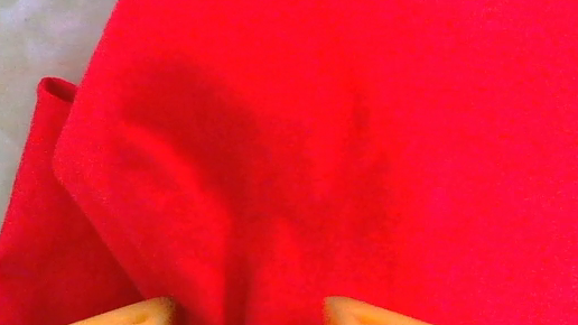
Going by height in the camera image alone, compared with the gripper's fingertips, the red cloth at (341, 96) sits higher.
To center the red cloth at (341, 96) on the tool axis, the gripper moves 2.3 cm to the right and 2.9 cm up.
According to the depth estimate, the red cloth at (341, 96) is 11.6 cm from the camera.
